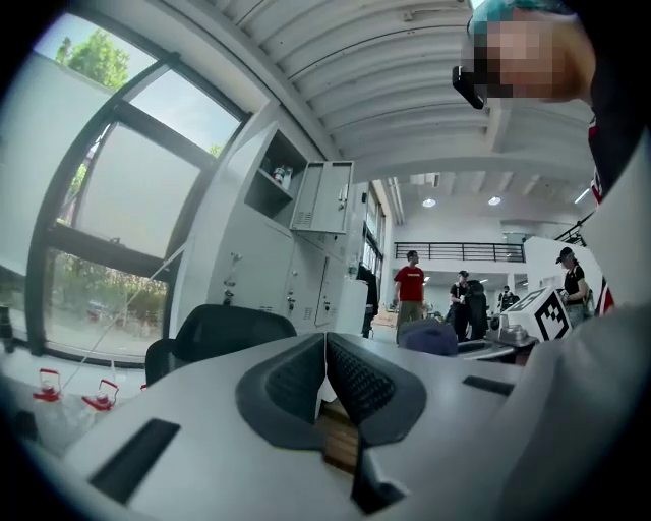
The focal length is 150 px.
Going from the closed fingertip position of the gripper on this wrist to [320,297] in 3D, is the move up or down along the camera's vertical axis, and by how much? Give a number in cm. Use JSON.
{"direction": "down", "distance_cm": 19.0}

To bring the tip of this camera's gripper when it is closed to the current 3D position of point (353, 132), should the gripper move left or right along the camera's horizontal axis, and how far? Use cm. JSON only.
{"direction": "right", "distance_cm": 32.8}

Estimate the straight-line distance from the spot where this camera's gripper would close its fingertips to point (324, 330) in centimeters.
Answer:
96.3

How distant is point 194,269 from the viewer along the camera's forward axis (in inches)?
21.03

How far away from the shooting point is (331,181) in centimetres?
73.3

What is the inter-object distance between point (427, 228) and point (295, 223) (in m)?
6.317

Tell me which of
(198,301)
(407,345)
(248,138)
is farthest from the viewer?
(248,138)

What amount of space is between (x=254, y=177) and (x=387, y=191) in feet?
18.123

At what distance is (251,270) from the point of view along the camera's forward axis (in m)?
0.532

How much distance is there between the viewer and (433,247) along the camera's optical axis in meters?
5.320

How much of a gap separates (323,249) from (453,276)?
6145mm

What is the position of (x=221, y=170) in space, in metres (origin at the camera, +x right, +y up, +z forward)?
(-0.689, 0.581, 0.831)

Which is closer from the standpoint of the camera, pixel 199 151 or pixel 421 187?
pixel 199 151

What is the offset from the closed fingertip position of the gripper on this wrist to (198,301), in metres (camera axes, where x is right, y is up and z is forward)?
(-0.434, -0.095, 0.316)

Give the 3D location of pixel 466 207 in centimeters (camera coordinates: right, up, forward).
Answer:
(543.4, 196.0, 456.7)

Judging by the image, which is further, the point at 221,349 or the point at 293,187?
the point at 293,187

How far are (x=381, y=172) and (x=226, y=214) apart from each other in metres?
1.932

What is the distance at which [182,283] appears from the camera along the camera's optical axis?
0.626 m

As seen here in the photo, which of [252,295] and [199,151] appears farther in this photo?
[199,151]

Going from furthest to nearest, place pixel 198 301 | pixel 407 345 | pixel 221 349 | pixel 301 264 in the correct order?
1. pixel 301 264
2. pixel 198 301
3. pixel 221 349
4. pixel 407 345

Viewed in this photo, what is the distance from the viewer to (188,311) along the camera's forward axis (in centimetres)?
48.0

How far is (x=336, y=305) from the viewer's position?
1102 mm

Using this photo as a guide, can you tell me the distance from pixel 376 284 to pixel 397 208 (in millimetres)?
4136

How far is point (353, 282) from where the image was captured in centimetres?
130.3

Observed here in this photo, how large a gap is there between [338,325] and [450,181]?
21.308 ft

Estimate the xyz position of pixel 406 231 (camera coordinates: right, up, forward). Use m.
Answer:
(3.271, 1.066, 5.772)

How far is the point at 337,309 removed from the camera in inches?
43.81
